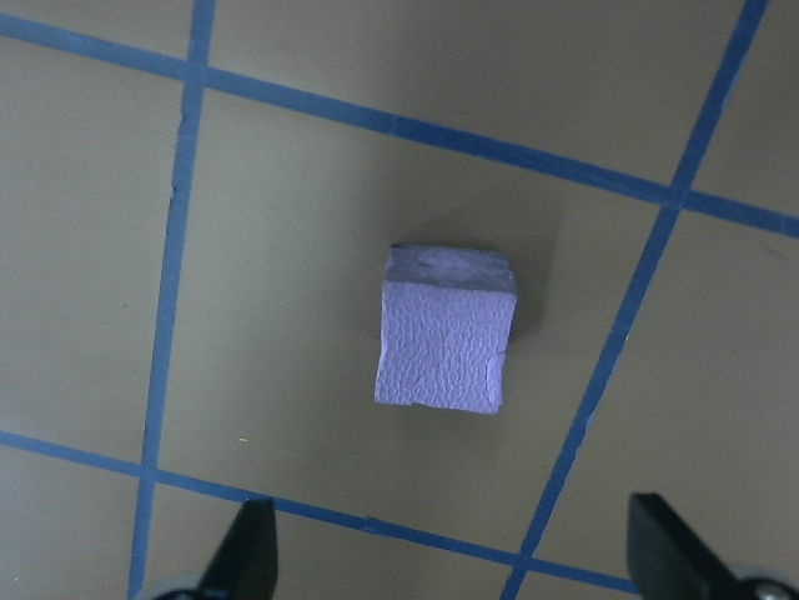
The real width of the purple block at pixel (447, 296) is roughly 5.4 centimetres.
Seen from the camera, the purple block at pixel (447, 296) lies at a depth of 23.9 centimetres.
